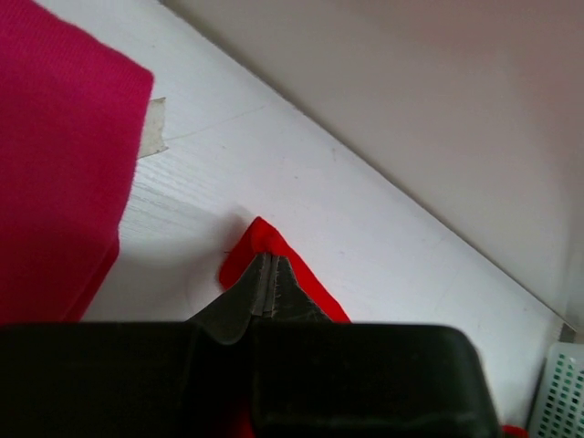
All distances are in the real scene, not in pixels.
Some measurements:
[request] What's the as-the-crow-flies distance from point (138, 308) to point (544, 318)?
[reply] The Euclidean distance from point (138, 308) to point (544, 318) measures 57.0 centimeters.
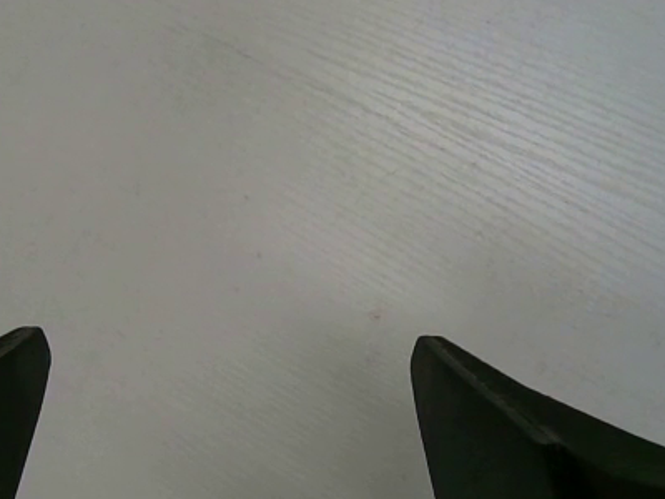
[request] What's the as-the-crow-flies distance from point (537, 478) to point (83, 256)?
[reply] The Euclidean distance from point (537, 478) to point (83, 256) measures 31.3 centimeters.
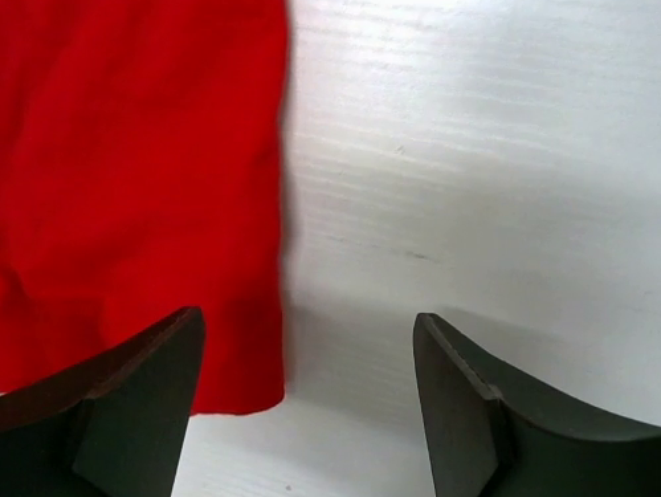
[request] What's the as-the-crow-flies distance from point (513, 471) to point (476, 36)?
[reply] The Euclidean distance from point (513, 471) to point (476, 36) measures 11.5 centimeters.
